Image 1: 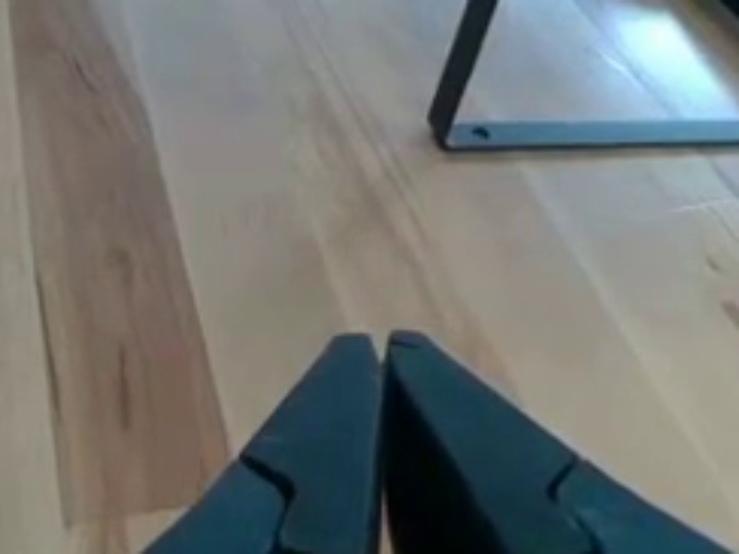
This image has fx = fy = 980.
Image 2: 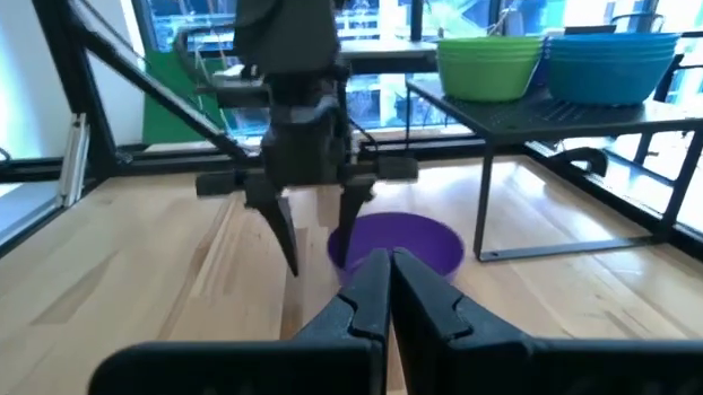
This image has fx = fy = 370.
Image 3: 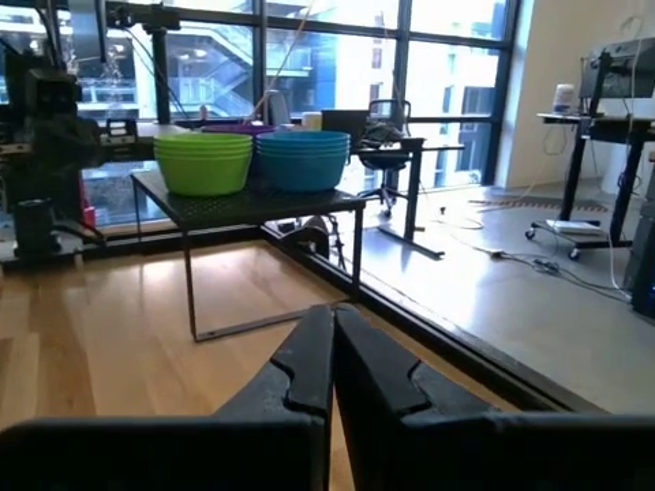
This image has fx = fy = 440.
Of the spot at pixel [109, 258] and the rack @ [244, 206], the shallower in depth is the rack @ [244, 206].
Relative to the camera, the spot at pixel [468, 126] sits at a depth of 519.4 cm.
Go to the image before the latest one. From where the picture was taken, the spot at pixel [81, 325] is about 31.2 cm away.
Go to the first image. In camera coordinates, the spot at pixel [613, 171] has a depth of 39.0 cm.
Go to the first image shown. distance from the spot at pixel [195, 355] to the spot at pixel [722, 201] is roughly 22.7 cm
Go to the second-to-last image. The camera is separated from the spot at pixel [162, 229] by 46.0 cm.
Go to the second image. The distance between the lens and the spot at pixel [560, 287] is 33.2 cm.
